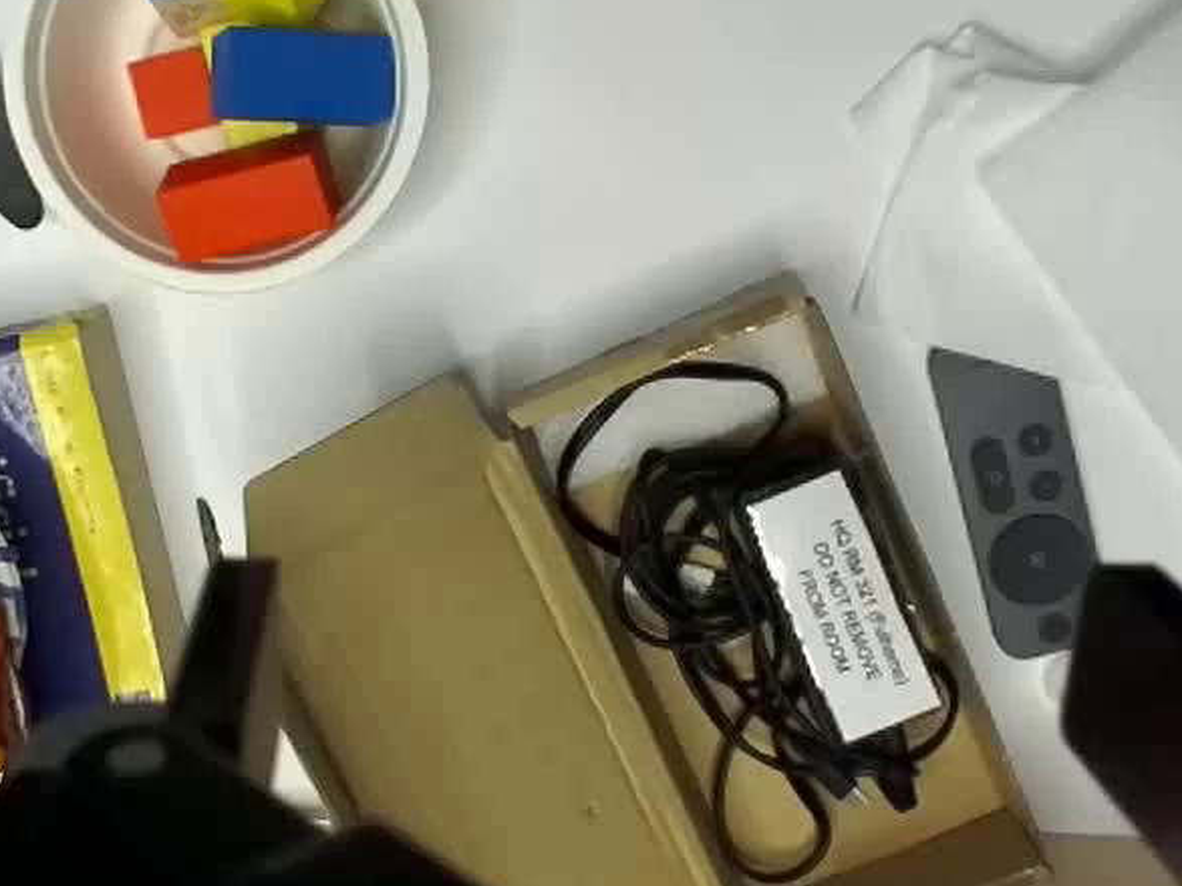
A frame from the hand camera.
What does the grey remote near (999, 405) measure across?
Around 4.7 centimeters across.
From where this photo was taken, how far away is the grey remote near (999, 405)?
Roughly 59.3 centimeters from the viewpoint.
